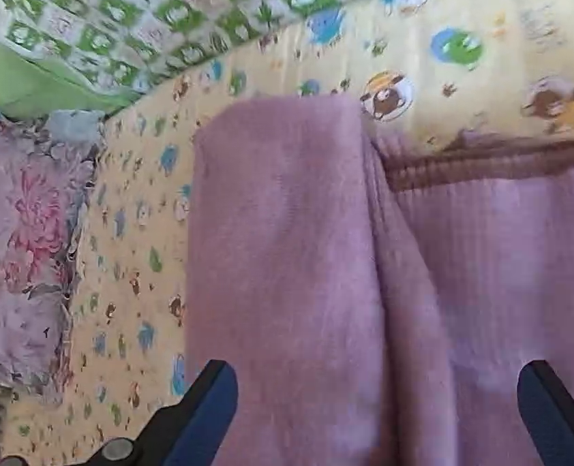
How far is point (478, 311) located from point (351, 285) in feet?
0.166

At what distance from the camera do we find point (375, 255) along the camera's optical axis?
16.7 centimetres

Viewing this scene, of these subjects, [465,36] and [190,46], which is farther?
[190,46]

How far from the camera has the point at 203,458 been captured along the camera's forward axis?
0.297 feet

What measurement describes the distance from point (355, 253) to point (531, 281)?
70mm

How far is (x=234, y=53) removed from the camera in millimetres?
342

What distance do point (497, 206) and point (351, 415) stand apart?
100mm

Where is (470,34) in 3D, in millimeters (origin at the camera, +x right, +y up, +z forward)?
(90, 106, 187)

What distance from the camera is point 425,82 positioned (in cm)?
20.2

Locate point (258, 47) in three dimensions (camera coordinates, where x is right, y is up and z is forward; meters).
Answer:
(-0.028, 0.148, 0.315)

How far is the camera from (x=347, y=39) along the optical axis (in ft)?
0.800

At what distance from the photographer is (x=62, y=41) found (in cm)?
38.3

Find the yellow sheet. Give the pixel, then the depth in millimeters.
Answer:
(551, 50), 156 millimeters

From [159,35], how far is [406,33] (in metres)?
0.251

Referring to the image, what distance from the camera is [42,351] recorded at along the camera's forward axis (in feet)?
1.799

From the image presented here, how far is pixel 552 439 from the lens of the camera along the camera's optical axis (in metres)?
0.074

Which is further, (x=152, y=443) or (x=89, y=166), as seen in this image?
(x=89, y=166)

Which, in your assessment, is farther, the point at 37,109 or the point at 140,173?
the point at 37,109
